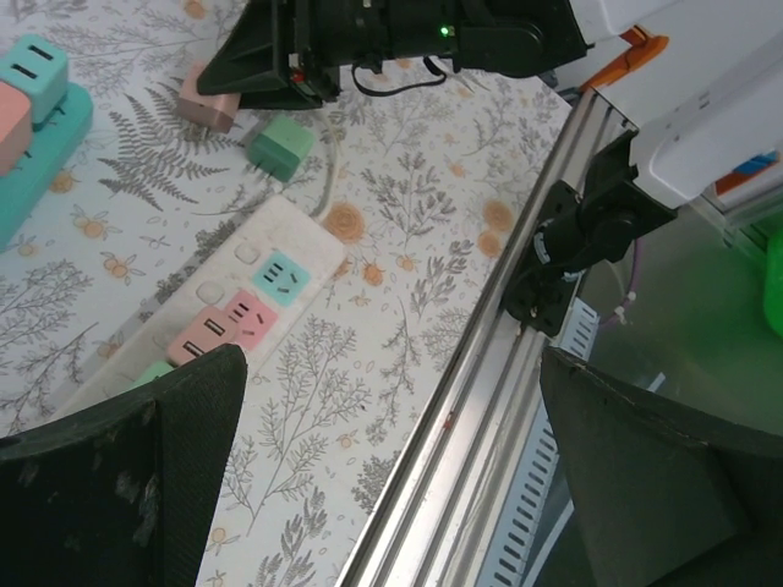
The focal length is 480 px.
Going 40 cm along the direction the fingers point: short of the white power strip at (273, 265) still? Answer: no
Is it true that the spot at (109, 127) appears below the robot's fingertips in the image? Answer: no
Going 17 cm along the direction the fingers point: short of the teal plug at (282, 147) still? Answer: yes
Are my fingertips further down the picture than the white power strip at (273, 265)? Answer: yes
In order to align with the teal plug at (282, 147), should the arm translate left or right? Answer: left
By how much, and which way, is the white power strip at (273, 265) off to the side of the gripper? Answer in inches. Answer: left: 4 in
